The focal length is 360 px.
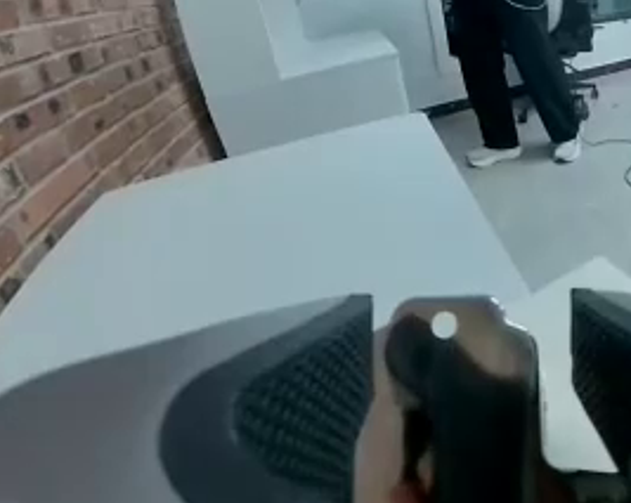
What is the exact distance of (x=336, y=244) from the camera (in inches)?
14.06

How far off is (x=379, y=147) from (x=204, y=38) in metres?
0.795

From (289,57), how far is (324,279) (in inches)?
45.50

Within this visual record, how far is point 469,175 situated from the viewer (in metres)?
1.629

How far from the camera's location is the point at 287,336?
0.080 meters

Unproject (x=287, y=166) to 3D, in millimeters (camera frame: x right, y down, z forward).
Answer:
(-44, -120, 534)

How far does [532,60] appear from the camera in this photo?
1152mm

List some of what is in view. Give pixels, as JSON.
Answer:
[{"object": "metal clip", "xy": [454, 442]}]

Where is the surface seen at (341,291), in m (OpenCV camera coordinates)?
(0.020, 0.033, 0.309)

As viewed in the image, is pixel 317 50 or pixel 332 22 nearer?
pixel 317 50

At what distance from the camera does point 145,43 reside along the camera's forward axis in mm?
902

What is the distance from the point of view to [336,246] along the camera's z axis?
35.4 centimetres

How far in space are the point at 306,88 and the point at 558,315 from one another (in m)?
1.039

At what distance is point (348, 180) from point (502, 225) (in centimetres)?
110.2

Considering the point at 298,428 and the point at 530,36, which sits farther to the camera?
the point at 530,36

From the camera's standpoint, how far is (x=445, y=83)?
219.0cm

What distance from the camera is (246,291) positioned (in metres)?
0.352

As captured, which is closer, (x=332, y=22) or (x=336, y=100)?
(x=336, y=100)
